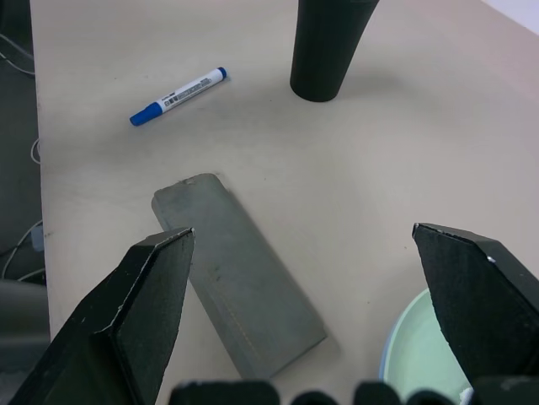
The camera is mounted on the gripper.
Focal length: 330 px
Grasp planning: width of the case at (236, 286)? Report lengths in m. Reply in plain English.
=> A gripper closing on the case at (236, 286) needs an opening of about 0.061 metres.
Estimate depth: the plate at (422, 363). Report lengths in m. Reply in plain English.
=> Looking through the camera, the plate at (422, 363) is about 0.211 metres away.
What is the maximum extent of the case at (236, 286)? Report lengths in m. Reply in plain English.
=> A ruler laid along the case at (236, 286) would read about 0.154 metres.
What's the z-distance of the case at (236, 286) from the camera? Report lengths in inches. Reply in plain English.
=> Seen from the camera, the case at (236, 286) lies at a depth of 8.8 inches.
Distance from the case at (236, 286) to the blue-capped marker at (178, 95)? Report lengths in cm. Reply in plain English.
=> The blue-capped marker at (178, 95) and the case at (236, 286) sit about 22.7 centimetres from each other.
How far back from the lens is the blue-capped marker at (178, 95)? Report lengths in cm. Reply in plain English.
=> The blue-capped marker at (178, 95) appears at a camera distance of 35.4 centimetres.
